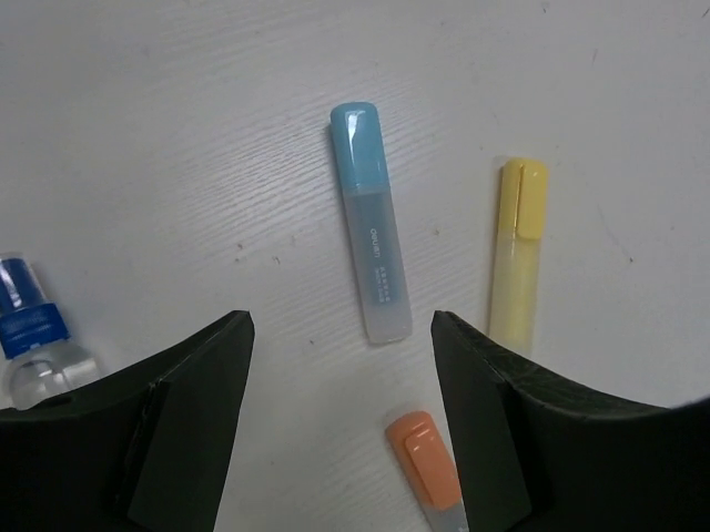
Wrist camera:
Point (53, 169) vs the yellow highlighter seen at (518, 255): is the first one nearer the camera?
yes

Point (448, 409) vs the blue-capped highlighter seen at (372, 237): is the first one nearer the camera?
yes

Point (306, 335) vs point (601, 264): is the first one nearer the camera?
yes

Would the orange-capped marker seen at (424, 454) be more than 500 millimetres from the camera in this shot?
no

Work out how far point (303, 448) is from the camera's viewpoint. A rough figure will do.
214 millimetres

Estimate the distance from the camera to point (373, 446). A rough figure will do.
222 millimetres

